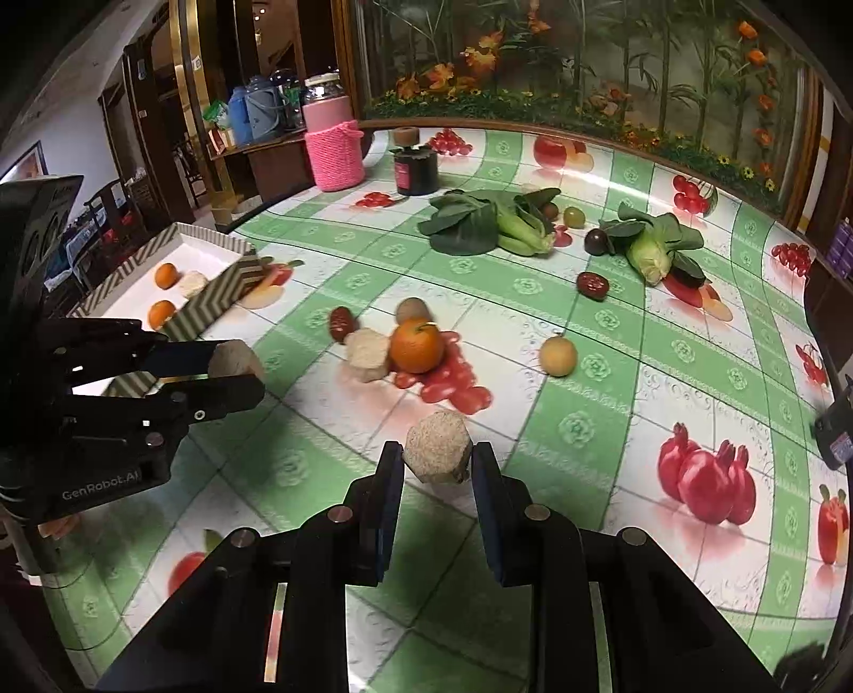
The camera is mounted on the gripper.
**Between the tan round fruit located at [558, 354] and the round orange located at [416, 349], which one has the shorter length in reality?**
tan round fruit

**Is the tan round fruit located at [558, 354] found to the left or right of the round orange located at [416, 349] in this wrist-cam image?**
right

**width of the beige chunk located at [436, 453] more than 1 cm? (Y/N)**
Y.

